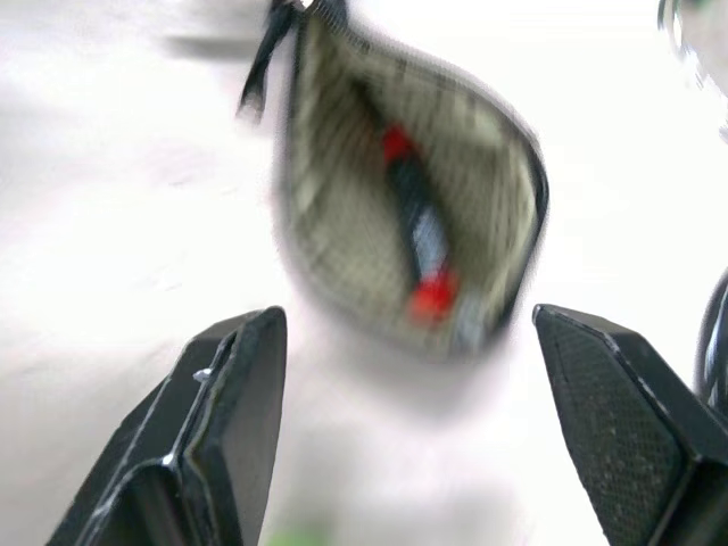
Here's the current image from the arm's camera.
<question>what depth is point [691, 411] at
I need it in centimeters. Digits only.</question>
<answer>6.1</answer>
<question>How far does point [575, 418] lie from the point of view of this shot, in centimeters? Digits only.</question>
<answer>8.5</answer>
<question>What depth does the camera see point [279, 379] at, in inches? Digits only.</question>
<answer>3.6</answer>
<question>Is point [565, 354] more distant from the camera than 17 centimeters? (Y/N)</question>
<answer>N.</answer>
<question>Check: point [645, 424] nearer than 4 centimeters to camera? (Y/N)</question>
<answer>N.</answer>
